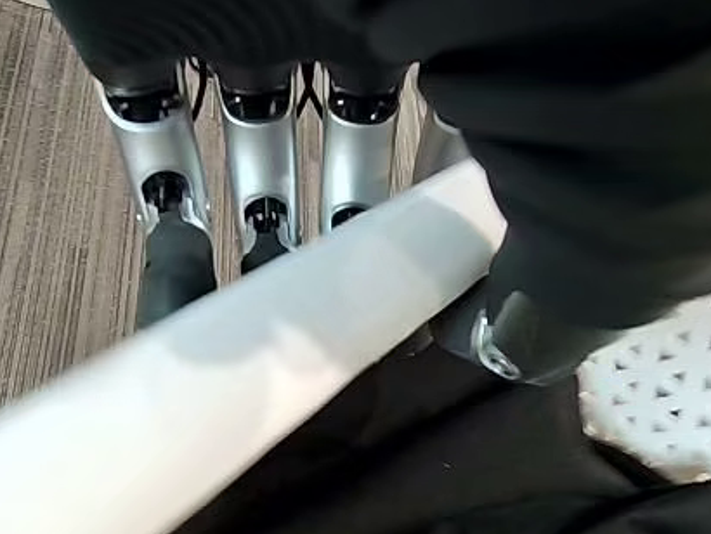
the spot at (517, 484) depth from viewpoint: 170 millimetres
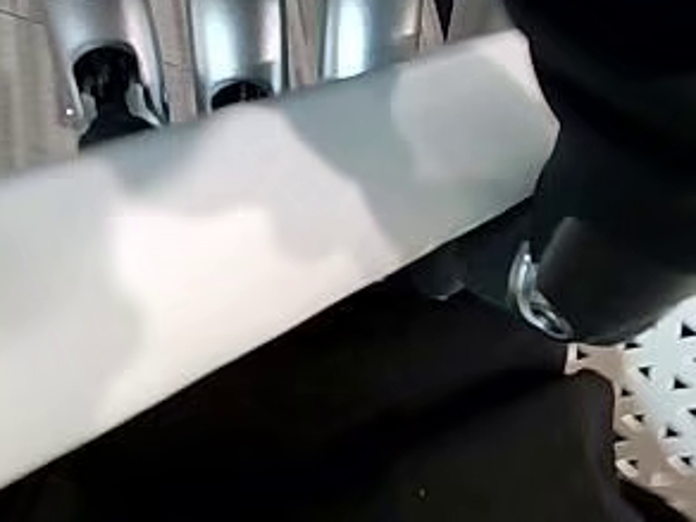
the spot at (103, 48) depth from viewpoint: 119 millimetres
